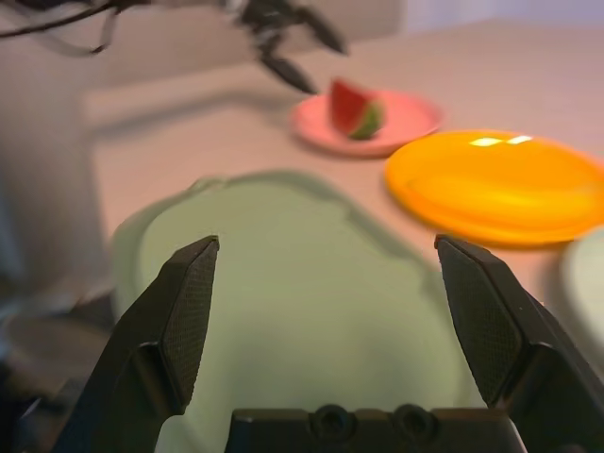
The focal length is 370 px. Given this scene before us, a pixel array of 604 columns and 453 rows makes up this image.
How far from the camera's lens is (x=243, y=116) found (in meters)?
0.517

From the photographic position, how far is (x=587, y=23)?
84.0cm

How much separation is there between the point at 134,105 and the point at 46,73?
462 mm

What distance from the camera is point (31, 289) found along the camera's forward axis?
3.441 feet

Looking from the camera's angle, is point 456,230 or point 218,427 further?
point 456,230

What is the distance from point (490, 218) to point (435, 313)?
0.105 meters

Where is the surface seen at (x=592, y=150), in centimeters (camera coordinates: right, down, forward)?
(30.8, -7.9, 38.3)

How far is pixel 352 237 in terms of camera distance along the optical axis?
29.4cm

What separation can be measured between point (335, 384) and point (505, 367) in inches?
5.11

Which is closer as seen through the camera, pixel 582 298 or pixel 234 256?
pixel 582 298

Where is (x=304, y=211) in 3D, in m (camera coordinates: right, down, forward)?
(0.007, -0.012, 0.325)

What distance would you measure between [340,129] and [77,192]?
0.848 metres

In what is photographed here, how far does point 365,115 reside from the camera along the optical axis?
0.403 m

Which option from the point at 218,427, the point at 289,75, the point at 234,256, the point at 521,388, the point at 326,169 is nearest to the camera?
the point at 521,388

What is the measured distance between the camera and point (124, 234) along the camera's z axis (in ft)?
1.042

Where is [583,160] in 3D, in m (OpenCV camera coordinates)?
(0.263, -0.060, 0.336)

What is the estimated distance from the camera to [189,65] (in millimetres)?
970

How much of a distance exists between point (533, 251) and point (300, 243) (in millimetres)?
171

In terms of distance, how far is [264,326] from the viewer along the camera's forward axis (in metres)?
0.230

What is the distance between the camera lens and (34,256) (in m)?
1.010

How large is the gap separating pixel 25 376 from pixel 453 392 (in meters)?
0.472

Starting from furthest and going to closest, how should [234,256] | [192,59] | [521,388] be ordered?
[192,59], [234,256], [521,388]

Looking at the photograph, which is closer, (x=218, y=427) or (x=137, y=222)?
(x=218, y=427)
